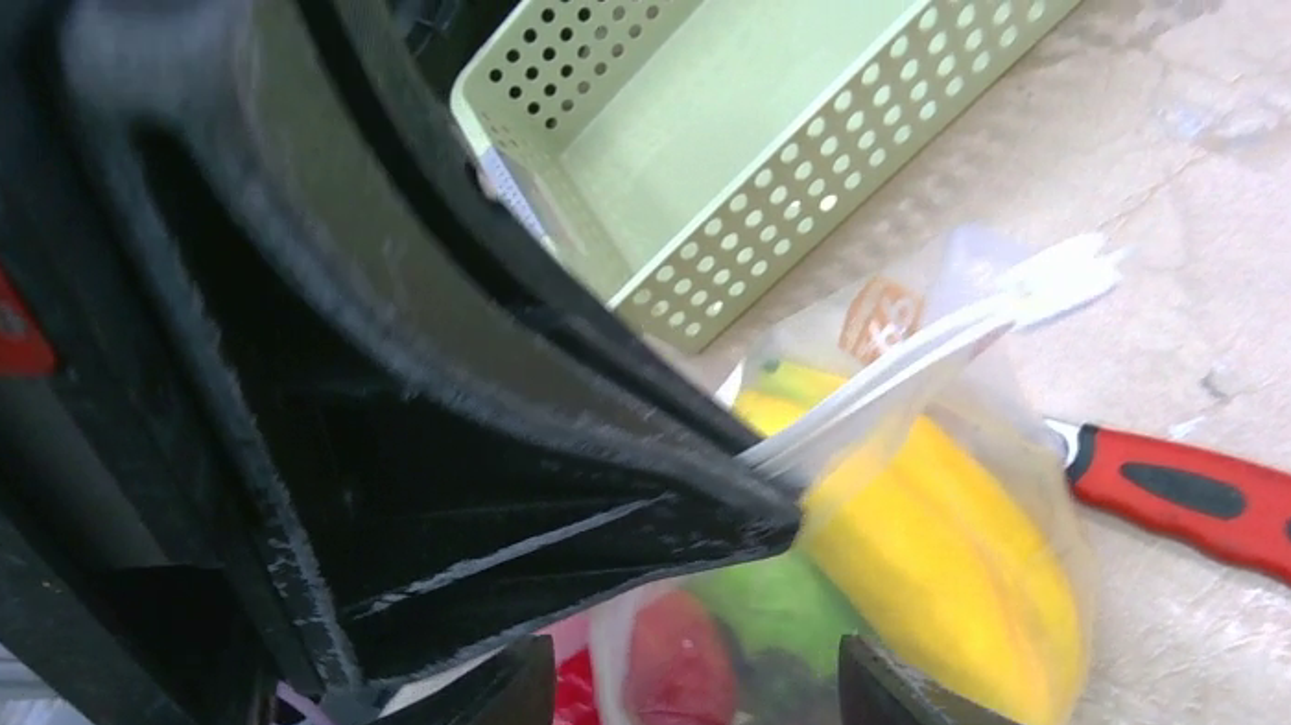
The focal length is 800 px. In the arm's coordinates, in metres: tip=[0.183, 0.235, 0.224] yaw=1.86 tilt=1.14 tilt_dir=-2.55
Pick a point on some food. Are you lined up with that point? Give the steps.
Food: at (738, 589)
Spot straight below the gripper: (689, 650)
Offset right in the picture ~ -0.015 m (as if seen from straight overhead; perspective puts the point's pixel right of the landing spot)
Offset up in the picture ~ 0.018 m
Picture right, in the arm's axes = (cos(yaw), sin(yaw)) = (cos(1.86), sin(1.86)) = (-0.285, 0.958)
Picture up, in the arm's axes = (-sin(yaw), cos(yaw)) = (-0.958, -0.285)
Move = offset right * picture right + offset up * picture up = -0.015 * (-0.285, 0.958) + 0.018 * (-0.958, -0.285) = (-0.013, -0.019) m
New position = tip + move = (0.183, 0.235) + (-0.013, -0.019) = (0.170, 0.216) m
Distance to move = sqrt((-0.013)**2 + (-0.019)**2) = 0.023 m
Lined up (within 0.02 m)? 0.023 >= 0.02, so no
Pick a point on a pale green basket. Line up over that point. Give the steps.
Pale green basket: at (690, 128)
Spot straight below the gripper: (689, 650)
Offset right in the picture ~ -0.126 m
Offset up in the picture ~ 0.314 m
Picture right, in the arm's axes = (cos(yaw), sin(yaw)) = (cos(1.86), sin(1.86)) = (-0.285, 0.958)
Picture up, in the arm's axes = (-sin(yaw), cos(yaw)) = (-0.958, -0.285)
Move = offset right * picture right + offset up * picture up = -0.126 * (-0.285, 0.958) + 0.314 * (-0.958, -0.285) = (-0.265, -0.210) m
New position = tip + move = (0.183, 0.235) + (-0.265, -0.210) = (-0.082, 0.025) m
Distance to move = sqrt((-0.265)**2 + (-0.210)**2) = 0.338 m
Lined up before the move (within 0.02 m)? 0.338 >= 0.02, so no
